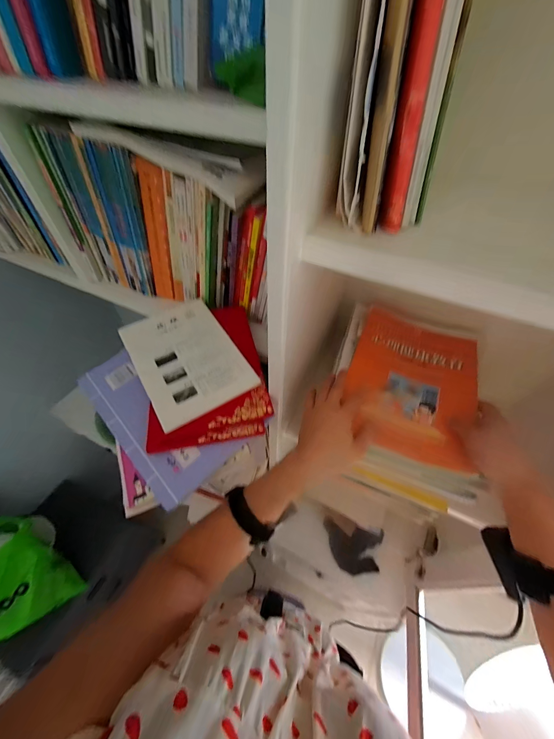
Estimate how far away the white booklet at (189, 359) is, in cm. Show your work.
Edge pixels: (164, 310), (214, 410)
Physical span ≈ 17.3 cm
Span in pixels = √((214 − 164)² + (410 − 310)²) = 112 px
Focal length ≈ 280 px
Distance = focal length × physical span / span in pixels = 280 × 17.3 / 112 = 43.2 cm
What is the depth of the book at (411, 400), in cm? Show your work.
Edge pixels: (371, 308), (471, 472)
Physical span ≈ 29.7 cm
Span in pixels = √((471 − 371)² + (472 − 308)²) = 192 px
Distance = focal length × physical span / span in pixels = 280 × 29.7 / 192 = 43.3 cm
